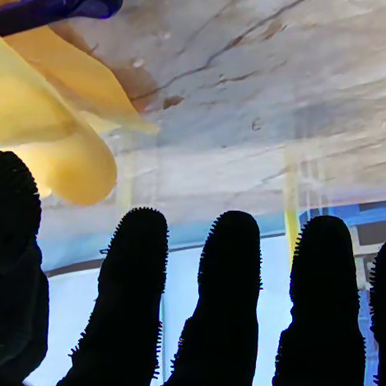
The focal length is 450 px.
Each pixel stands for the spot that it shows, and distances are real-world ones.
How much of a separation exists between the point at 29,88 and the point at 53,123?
1.4cm

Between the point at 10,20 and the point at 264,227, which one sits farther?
the point at 264,227

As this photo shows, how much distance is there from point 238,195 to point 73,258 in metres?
0.322

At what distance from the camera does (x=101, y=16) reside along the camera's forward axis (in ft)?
0.318

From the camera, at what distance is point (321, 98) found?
0.162 metres

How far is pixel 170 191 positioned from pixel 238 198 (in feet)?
0.232

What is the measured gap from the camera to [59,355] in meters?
0.586

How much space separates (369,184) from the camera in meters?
0.327

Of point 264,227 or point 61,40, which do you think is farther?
point 264,227

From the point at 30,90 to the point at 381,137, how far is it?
0.165 meters

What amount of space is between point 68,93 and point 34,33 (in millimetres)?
17

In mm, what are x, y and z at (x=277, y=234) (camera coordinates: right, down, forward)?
(86, 42, 459)

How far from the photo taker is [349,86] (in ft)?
0.495

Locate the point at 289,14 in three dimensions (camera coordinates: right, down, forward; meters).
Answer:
(0.023, -0.043, 0.108)

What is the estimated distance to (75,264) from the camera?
0.600 m

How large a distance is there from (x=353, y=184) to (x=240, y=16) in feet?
0.799

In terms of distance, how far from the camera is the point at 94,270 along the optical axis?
0.576 meters

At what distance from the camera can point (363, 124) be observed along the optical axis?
19.2 centimetres

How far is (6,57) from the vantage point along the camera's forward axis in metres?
0.098

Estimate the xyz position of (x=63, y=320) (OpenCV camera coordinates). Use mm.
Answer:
(-169, 167, 594)
